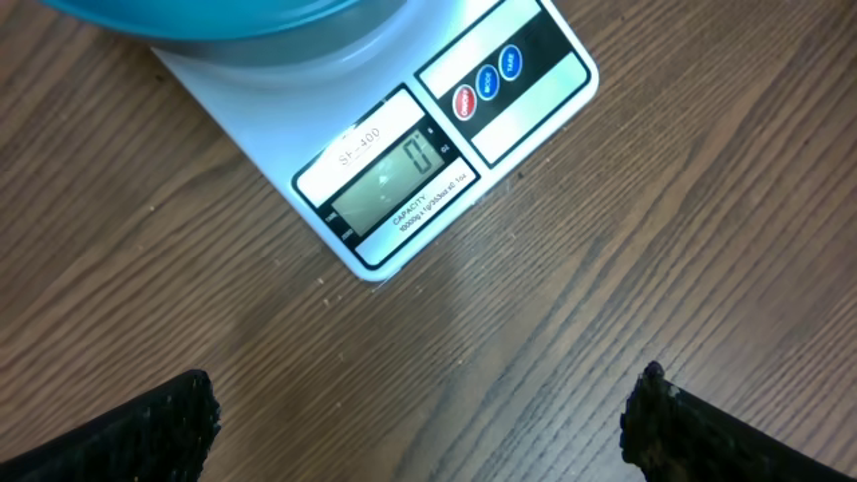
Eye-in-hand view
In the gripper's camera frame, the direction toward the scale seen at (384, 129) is up.
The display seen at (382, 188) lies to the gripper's left.
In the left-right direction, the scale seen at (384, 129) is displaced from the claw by 2.0 centimetres left.
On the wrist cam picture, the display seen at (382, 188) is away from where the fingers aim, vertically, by 0.8 centimetres up.
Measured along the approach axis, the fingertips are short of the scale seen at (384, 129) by 12.6 centimetres.
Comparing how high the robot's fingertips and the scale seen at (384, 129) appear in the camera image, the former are lower.
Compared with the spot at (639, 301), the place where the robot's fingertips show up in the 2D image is lower.
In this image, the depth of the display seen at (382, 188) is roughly 19.7 centimetres.
